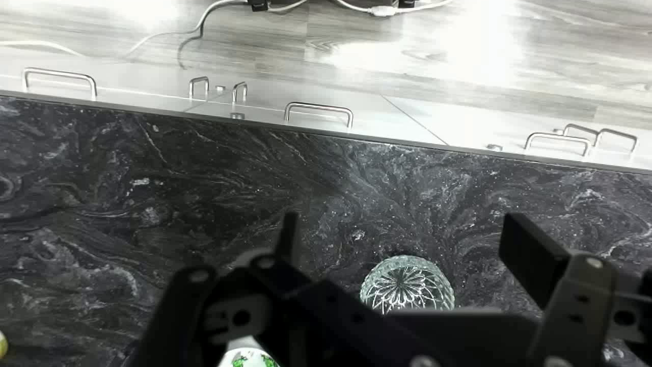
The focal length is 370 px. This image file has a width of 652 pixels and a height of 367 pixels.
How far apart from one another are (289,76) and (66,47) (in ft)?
0.853

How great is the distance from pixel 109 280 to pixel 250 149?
11.59 inches

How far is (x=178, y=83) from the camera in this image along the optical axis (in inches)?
17.89

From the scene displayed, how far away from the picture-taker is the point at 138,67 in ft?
1.465

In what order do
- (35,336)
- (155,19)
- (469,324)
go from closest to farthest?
(469,324)
(155,19)
(35,336)

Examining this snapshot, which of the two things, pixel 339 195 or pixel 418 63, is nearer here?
pixel 418 63

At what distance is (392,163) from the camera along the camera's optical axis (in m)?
0.496

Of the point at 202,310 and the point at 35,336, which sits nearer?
the point at 202,310

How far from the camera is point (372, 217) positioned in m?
0.523

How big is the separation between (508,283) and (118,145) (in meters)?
0.583

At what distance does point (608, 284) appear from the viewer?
10.4 centimetres

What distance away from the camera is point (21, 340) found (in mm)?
582

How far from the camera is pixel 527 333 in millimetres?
88

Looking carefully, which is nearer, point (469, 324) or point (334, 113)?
point (469, 324)

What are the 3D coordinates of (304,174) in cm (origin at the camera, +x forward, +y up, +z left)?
(49.8, 1.3, 3.3)

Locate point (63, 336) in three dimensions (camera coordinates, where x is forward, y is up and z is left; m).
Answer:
(0.581, -0.237, 0.412)

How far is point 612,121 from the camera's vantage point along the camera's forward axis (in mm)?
484

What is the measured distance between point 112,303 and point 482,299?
561 mm

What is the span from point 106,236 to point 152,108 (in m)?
0.199

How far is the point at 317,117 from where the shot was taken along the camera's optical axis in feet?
1.552

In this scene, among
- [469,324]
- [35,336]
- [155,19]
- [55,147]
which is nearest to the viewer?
[469,324]

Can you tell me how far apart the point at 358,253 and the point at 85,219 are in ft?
1.251

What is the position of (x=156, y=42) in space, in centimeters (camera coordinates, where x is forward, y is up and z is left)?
(43.8, 16.6, 20.3)
